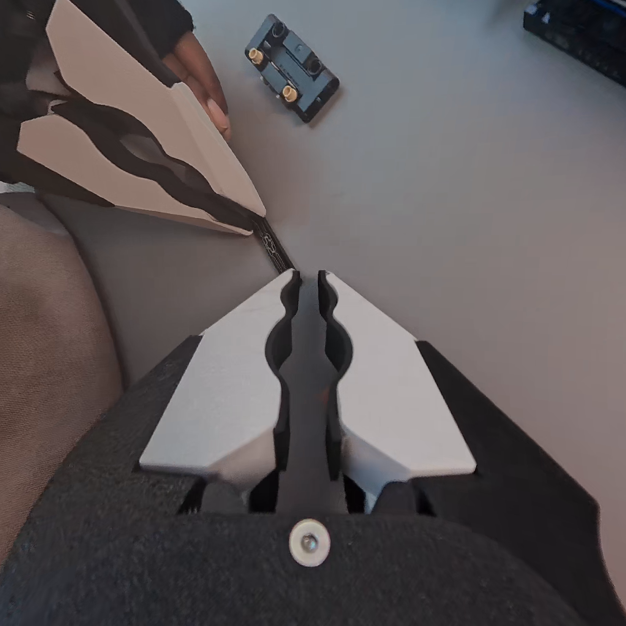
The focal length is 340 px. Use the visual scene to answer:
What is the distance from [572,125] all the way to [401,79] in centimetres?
6.9

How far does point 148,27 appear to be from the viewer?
138 mm

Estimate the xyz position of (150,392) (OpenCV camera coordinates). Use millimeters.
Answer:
(-37, 18, 79)

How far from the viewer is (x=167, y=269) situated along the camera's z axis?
213mm

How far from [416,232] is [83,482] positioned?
0.437ft

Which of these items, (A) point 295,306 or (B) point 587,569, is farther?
(A) point 295,306

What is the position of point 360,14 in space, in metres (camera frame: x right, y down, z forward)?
(0.021, -0.137, 0.152)

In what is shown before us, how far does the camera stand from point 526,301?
0.12 meters

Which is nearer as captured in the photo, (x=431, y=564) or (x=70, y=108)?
(x=431, y=564)

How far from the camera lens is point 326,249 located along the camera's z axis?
16.2cm

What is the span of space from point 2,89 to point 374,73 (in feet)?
0.49

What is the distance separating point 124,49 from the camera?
0.12m

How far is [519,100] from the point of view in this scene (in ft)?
0.41

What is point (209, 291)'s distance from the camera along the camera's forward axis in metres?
0.20

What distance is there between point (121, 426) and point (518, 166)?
14.9cm

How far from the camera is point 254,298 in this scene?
11.3cm

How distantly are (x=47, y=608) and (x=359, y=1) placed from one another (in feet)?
0.71

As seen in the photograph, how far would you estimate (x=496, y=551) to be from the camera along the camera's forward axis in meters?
0.05

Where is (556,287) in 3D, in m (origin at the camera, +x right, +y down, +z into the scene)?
(0.086, -0.009, 0.120)

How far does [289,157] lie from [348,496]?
6.47 inches
